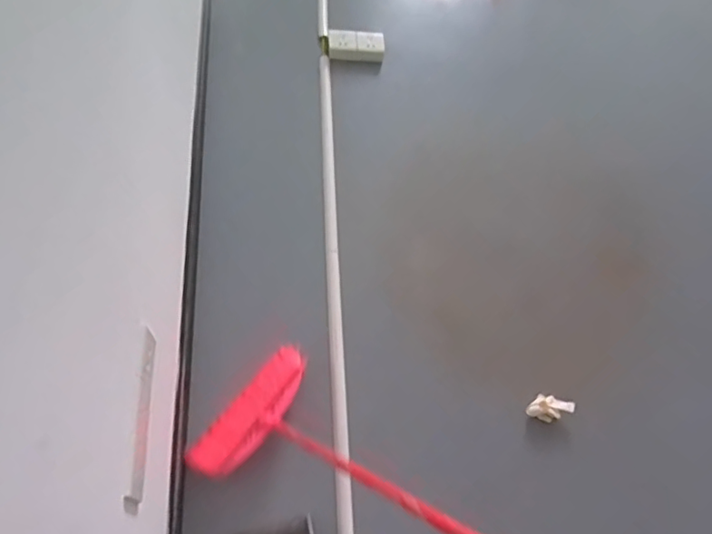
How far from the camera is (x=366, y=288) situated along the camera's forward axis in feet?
4.788

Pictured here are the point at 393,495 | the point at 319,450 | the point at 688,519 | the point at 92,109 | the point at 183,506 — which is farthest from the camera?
the point at 688,519

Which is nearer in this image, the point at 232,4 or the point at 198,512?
the point at 198,512

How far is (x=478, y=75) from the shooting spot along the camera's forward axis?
2.138 m

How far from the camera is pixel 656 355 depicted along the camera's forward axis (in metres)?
1.749

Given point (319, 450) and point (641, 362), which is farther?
point (641, 362)

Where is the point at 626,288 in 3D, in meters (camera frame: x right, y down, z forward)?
(0.858, 0.070, 1.732)

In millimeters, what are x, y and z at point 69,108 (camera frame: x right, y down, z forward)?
(-647, -358, 1318)

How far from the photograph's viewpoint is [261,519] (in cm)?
114.6

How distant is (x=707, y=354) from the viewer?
1.690 meters

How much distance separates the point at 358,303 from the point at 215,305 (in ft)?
1.190

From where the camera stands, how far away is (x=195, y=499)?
1149 mm

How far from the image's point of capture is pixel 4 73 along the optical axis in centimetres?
123.4

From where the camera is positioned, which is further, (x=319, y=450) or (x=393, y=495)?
(x=319, y=450)

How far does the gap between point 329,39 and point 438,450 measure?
1284mm

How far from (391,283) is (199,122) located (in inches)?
26.44

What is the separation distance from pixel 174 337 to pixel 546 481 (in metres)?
0.974

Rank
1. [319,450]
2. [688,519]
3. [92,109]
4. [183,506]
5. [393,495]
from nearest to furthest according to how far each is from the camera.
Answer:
[393,495] < [319,450] < [183,506] < [92,109] < [688,519]

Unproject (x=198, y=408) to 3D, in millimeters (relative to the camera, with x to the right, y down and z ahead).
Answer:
(-351, 319, 1261)

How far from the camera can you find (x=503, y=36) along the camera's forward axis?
2.151 m

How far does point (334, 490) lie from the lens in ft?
3.878

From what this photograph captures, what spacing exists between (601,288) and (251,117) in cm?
126.1

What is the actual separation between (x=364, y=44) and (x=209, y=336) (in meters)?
1.038
